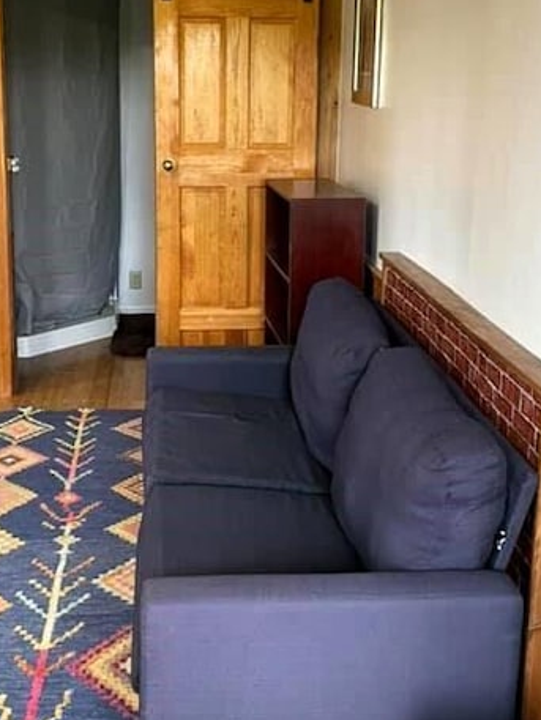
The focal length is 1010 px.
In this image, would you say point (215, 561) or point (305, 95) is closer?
point (215, 561)

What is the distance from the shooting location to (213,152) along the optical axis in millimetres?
4412

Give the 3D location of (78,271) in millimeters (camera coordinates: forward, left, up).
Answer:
(5416, 1035, 476)

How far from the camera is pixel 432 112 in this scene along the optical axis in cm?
287

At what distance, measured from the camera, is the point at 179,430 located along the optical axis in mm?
2890

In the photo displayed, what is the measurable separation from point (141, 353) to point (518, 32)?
133 inches

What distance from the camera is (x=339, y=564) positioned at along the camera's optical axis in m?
2.21

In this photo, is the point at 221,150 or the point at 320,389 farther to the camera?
the point at 221,150

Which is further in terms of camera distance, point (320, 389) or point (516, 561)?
point (320, 389)

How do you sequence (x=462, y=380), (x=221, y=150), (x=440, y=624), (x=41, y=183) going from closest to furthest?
1. (x=440, y=624)
2. (x=462, y=380)
3. (x=221, y=150)
4. (x=41, y=183)

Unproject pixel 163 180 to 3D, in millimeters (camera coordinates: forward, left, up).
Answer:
(4407, 472, 791)

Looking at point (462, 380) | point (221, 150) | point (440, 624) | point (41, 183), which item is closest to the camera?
point (440, 624)

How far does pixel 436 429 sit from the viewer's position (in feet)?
6.63

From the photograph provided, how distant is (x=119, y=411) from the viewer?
4402 mm

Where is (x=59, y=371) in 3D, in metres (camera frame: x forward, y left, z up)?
(4.99, 1.04, -0.05)

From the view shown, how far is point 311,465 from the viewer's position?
2.74 metres

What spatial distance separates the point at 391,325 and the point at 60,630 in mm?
1272

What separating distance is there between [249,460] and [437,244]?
0.81 m

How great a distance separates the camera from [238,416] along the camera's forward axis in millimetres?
3062

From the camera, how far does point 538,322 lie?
2119mm

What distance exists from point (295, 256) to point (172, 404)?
910 mm

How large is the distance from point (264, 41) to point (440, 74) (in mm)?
1753

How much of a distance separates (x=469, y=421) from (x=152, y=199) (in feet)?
12.2
